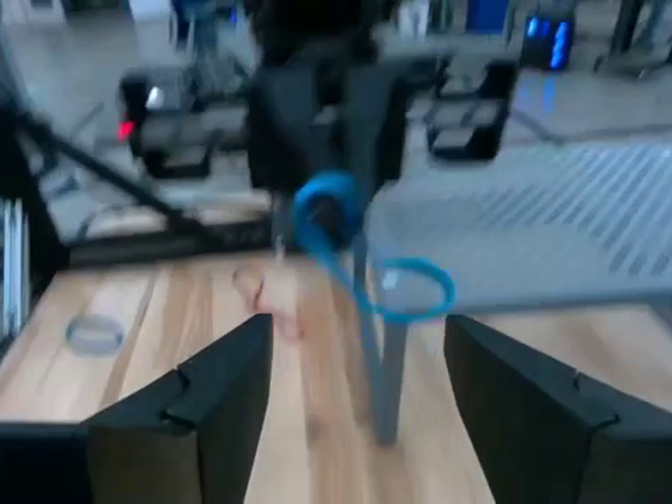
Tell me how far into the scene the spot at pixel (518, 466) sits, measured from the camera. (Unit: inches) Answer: 3.0 inches
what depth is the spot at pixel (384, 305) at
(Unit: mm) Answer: 293 millimeters
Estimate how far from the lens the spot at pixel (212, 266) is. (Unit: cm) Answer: 60.1 centimeters
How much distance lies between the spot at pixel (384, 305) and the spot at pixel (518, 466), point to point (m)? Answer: 0.218 meters
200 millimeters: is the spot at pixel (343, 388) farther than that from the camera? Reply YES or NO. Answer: YES
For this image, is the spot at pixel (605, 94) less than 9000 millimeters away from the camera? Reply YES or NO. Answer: YES
